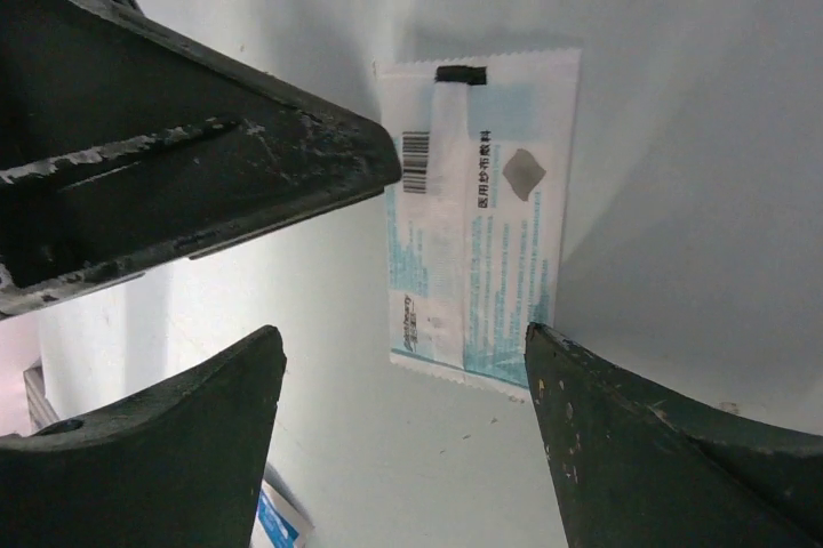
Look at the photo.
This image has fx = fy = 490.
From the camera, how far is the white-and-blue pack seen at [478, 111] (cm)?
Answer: 14.2 centimetres.
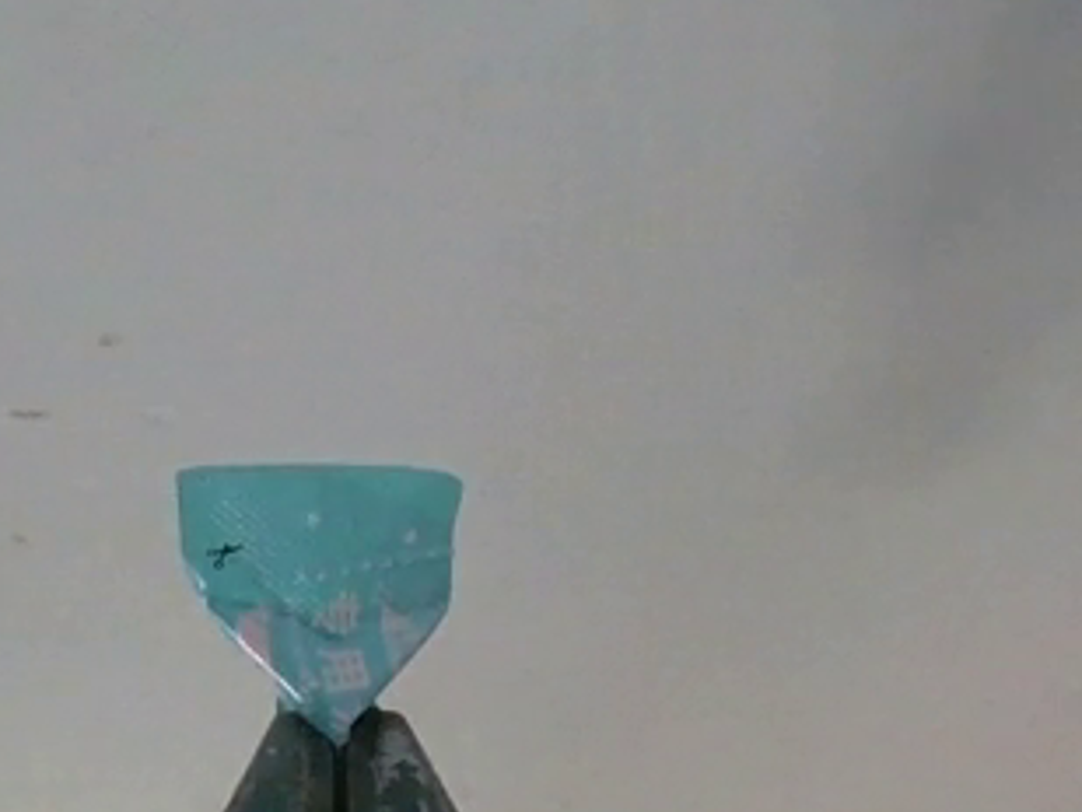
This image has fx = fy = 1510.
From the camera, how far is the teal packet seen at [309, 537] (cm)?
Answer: 13.1 centimetres.
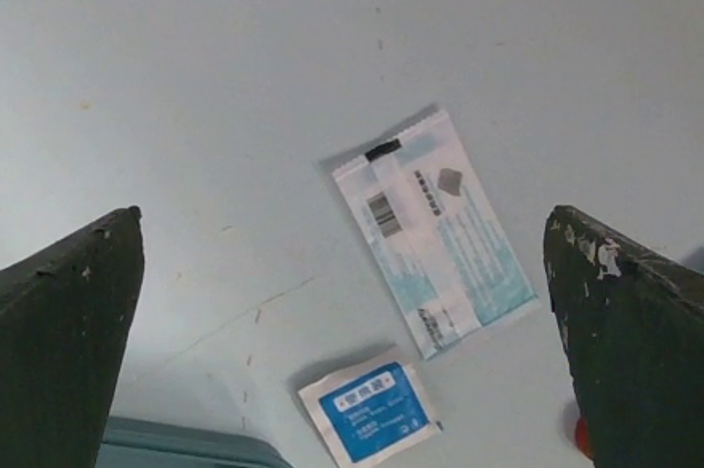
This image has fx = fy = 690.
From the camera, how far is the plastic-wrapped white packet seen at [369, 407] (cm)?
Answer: 30.0 centimetres.
